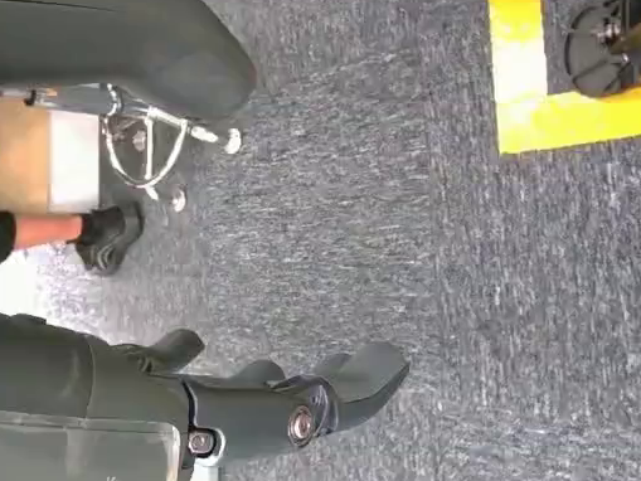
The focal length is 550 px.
> Find the distance between the spot at [227, 285] and the camera. Tell me briefly.
Estimated at 43.6 inches.
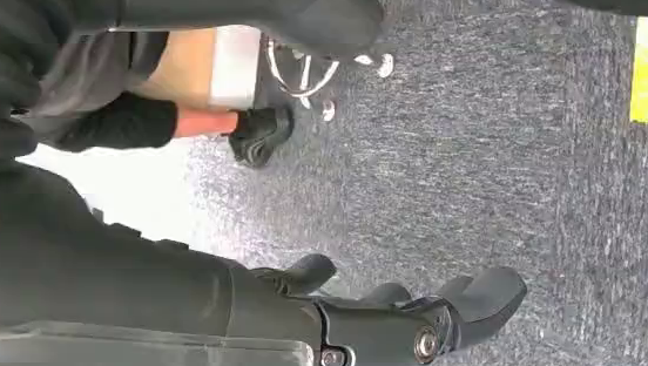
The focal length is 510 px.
> Find the distance between the spot at [614, 351] and the camera. Tell me briefly.
Estimated at 27.3 inches.
